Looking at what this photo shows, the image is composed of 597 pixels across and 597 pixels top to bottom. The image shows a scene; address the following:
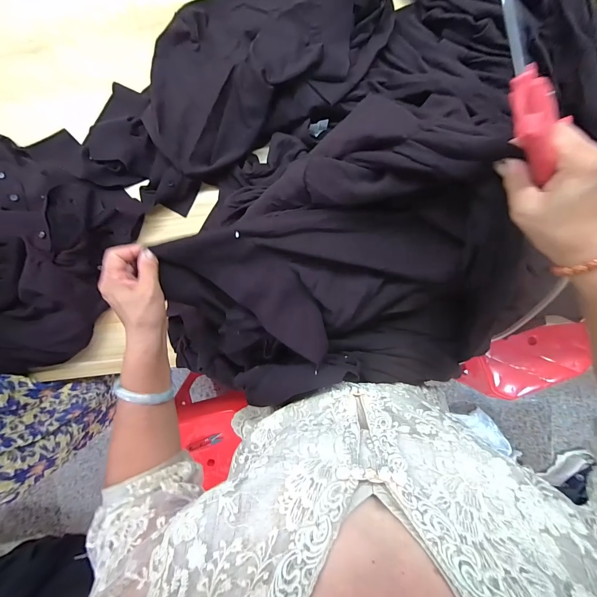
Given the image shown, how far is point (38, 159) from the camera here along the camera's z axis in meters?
0.540

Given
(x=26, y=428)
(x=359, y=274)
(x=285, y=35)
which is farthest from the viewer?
(x=26, y=428)

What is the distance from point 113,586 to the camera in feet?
0.716

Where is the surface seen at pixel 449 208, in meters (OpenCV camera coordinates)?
(0.174, -0.104, 0.333)

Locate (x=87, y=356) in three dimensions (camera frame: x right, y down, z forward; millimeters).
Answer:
(-448, 123, 619)

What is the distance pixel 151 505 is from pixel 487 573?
0.965 feet

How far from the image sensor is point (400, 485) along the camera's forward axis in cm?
22.4

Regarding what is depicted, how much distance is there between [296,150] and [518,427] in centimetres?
150.6

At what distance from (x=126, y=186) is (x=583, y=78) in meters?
0.794

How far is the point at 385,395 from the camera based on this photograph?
34.6cm

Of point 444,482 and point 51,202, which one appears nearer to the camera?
point 444,482

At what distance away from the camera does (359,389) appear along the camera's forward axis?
13.88 inches

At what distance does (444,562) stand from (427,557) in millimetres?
12

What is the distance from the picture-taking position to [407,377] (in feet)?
1.442

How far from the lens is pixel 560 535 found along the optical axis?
7.47 inches

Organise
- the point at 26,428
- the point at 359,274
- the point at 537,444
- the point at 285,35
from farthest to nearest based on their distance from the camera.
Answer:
the point at 537,444 > the point at 26,428 > the point at 285,35 > the point at 359,274

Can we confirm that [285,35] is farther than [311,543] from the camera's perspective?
Yes

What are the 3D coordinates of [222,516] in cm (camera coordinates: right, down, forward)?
(-6.0, 17.2, 23.0)

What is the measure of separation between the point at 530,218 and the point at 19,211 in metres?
0.757

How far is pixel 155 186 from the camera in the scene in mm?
539

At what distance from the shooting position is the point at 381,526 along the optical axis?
0.702 feet

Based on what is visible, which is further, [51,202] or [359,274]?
[51,202]

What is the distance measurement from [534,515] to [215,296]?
37.6 centimetres
